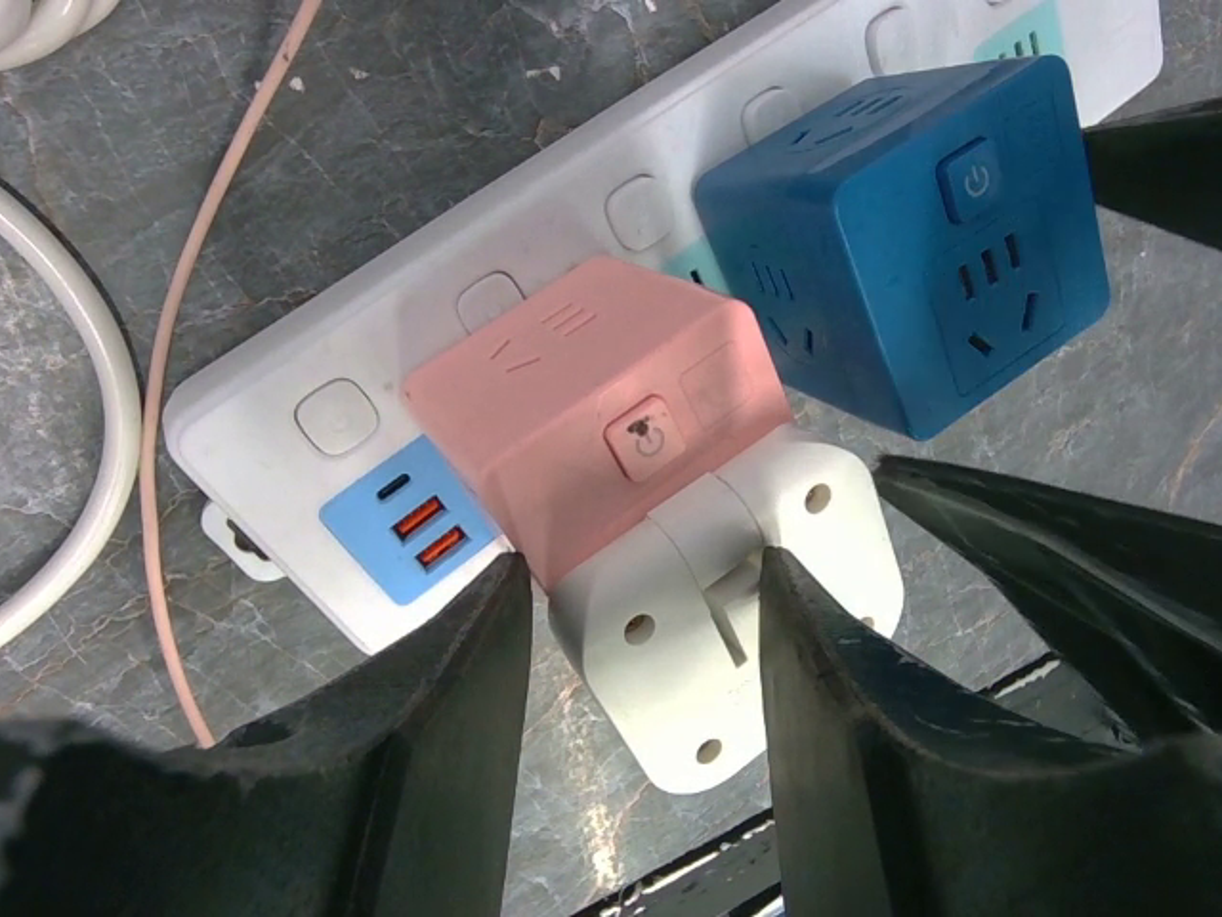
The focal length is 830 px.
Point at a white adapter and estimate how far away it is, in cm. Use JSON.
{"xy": [657, 606], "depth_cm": 14.0}
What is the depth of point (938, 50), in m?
0.22
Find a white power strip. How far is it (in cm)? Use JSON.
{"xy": [275, 440], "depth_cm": 17.3}
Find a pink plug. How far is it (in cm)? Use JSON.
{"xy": [606, 392], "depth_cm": 14.0}
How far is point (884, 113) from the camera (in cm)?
16.9
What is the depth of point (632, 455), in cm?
14.5
